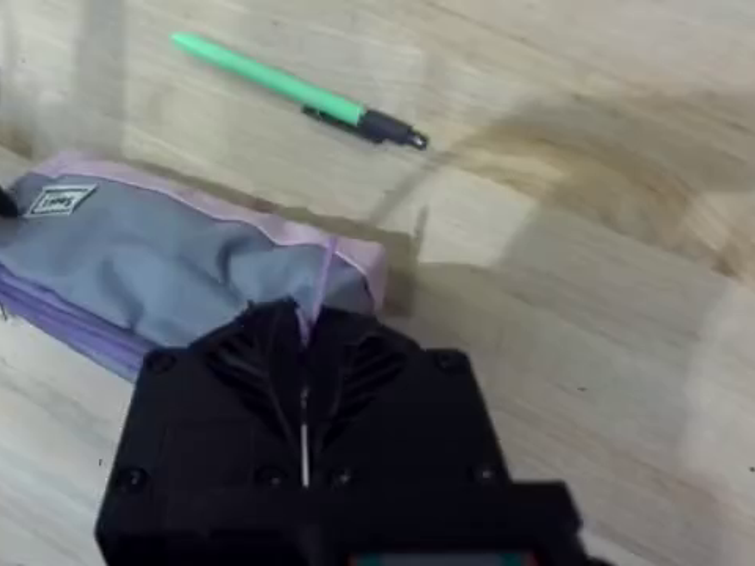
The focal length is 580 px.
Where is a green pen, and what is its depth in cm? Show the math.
Position in the image: (331, 109)
Endpoints: (177, 43), (425, 147)
Size in pixels = sqrt((425 - 177)^2 + (147 - 43)^2) = 269 px
Actual size ≈ 14.3 cm
Depth = focal length * actual size / size in pixels = 580 * 14.3 / 269 = 30.8 cm
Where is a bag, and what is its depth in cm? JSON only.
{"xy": [131, 260], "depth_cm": 24.2}
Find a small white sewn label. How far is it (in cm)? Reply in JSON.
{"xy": [62, 197], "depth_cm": 27.4}
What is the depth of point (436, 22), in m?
0.268
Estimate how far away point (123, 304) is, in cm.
23.3
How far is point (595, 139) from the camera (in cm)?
25.4
